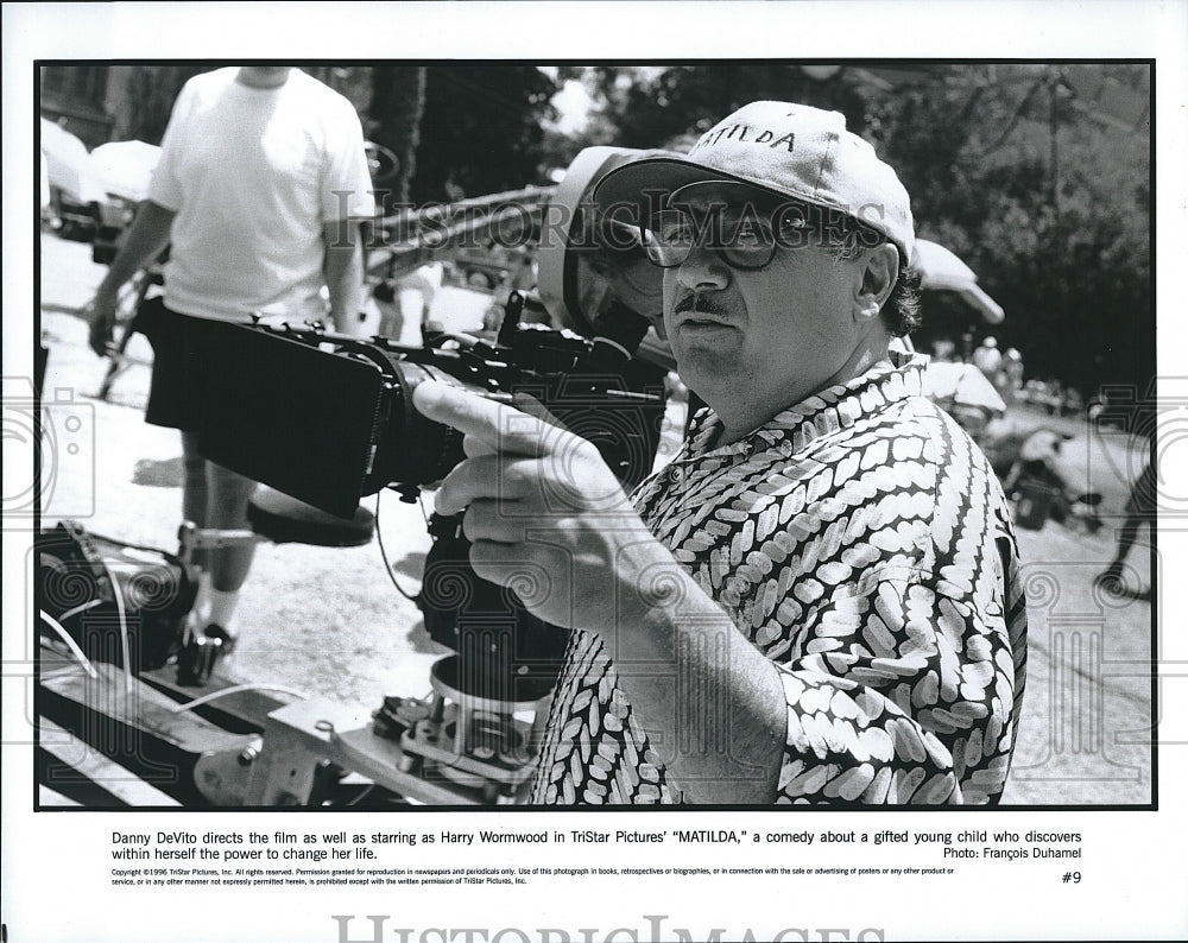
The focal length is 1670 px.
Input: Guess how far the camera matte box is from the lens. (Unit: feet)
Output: 5.1
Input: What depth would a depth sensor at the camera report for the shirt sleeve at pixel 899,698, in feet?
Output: 4.1
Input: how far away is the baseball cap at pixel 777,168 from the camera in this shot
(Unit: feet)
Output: 4.5
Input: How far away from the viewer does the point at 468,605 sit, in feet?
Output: 5.6
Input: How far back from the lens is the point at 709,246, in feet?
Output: 4.7
